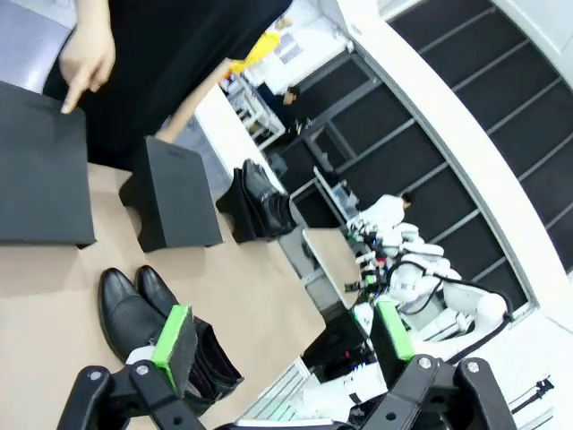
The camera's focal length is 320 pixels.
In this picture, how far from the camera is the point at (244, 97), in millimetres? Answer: Somewhere near 3727 millimetres.
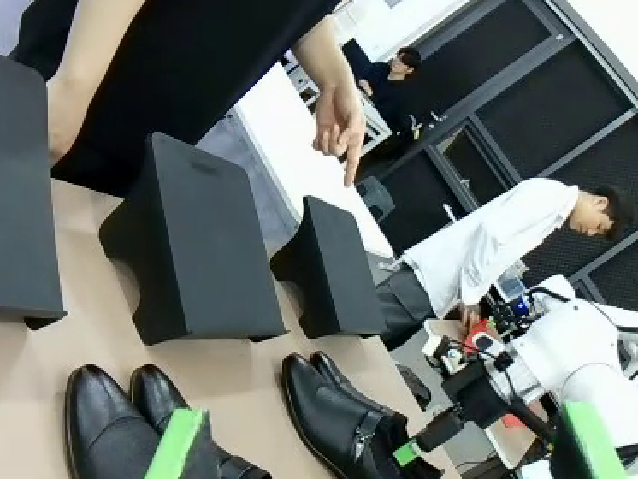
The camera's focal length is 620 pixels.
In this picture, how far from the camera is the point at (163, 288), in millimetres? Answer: Somewhere near 666 millimetres.
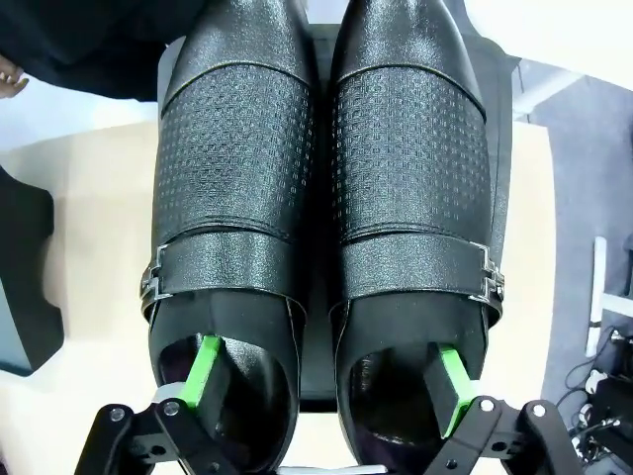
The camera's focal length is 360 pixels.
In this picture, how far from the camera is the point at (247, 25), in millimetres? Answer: Somewhere near 135 millimetres.
